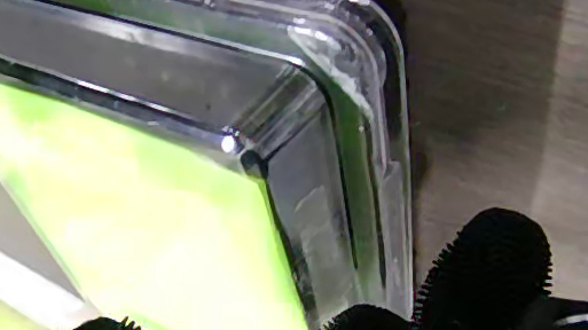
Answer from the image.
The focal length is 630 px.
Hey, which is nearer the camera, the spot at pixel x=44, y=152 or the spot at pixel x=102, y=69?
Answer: The spot at pixel x=102, y=69 is nearer the lens.
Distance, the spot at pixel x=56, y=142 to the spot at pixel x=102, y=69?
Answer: Approximately 1.2 in.
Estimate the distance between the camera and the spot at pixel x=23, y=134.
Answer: I'd estimate 6.7 in.
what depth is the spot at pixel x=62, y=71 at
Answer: About 5.8 in.
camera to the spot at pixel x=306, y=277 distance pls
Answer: Roughly 5.8 in.
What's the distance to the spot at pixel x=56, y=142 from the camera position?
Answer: The camera is 6.4 in from the spot at pixel x=56, y=142.
